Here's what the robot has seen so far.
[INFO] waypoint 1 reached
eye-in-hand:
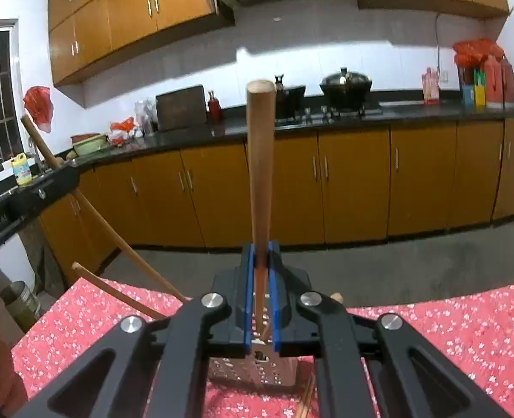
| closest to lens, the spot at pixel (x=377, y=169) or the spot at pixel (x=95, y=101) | the spot at pixel (x=377, y=169) |
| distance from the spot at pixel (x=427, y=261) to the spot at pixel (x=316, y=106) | 1.17 m |
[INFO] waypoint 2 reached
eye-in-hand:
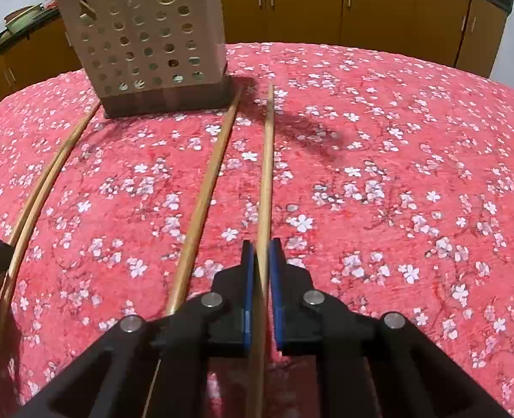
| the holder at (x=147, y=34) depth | 0.15 m |
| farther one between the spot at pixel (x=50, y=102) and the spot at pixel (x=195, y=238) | the spot at pixel (x=50, y=102) |
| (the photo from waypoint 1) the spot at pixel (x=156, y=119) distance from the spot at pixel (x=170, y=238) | 0.93 m |
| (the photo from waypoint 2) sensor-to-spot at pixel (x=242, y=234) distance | 0.14 m |
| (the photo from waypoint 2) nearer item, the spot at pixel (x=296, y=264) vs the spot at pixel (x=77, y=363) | the spot at pixel (x=77, y=363) |
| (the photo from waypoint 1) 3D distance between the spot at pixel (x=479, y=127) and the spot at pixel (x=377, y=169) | 0.69 m |
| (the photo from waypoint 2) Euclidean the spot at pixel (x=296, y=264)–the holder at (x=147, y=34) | 0.19 m |
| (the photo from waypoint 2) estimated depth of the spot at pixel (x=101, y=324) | 0.11 m |
